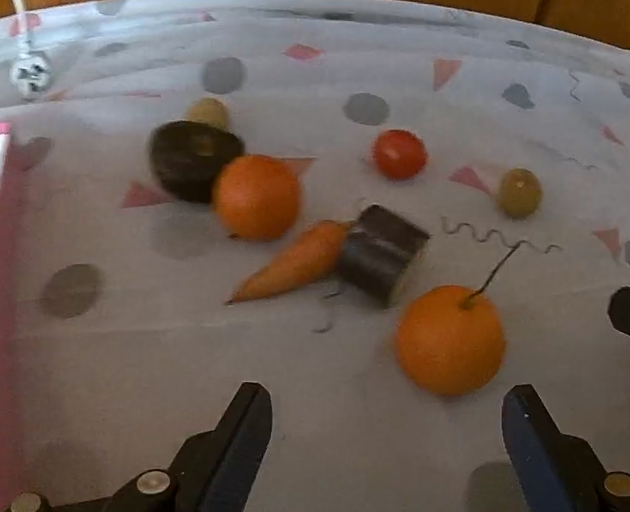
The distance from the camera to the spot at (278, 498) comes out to 0.132 m.
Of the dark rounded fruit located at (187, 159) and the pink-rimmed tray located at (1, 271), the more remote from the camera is the dark rounded fruit.
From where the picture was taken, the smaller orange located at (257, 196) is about 0.192 m away.
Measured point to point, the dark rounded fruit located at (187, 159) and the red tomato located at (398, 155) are 0.112 m apart.
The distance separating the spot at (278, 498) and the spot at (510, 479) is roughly 0.081 m.
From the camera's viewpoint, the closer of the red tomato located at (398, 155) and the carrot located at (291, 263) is the carrot.
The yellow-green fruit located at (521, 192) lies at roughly 0.236 m from the camera.
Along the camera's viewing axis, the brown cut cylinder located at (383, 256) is 0.174 m out.
